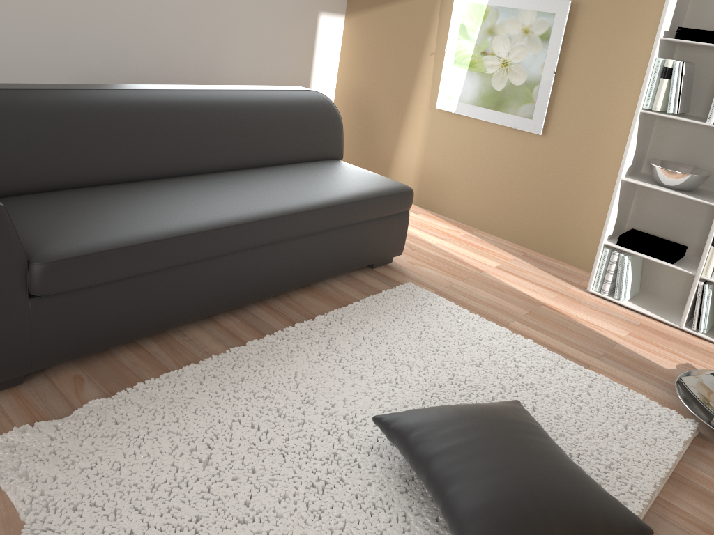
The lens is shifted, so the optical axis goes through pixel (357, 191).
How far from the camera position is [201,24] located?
392 centimetres

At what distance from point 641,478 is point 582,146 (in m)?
2.15

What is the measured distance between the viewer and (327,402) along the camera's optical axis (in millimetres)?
2141

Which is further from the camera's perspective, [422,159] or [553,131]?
[422,159]

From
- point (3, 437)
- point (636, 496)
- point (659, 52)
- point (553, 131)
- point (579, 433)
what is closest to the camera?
point (3, 437)

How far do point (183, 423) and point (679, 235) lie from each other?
280 cm

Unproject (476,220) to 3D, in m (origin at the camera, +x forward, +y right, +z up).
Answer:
(4.26, 0.83, -0.20)

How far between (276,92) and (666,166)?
2174 millimetres

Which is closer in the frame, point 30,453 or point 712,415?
point 30,453

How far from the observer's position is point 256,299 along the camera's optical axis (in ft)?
8.82

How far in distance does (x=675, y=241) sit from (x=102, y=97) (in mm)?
3053

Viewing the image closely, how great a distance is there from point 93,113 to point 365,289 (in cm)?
150

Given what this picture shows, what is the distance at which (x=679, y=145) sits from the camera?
334 centimetres

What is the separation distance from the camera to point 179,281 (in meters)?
2.34

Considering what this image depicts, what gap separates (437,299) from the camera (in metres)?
3.02

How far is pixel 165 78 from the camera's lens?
3.85 meters

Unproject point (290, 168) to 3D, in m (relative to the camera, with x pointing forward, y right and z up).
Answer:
(3.27, -0.36, 0.13)

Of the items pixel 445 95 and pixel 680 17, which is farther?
pixel 445 95

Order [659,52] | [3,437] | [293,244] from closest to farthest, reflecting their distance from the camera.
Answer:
1. [3,437]
2. [293,244]
3. [659,52]

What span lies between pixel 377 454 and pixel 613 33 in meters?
2.74

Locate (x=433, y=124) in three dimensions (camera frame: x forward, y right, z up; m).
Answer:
(4.41, 0.55, 0.48)

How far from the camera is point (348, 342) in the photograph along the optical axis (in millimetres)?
2517

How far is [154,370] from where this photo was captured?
221 centimetres
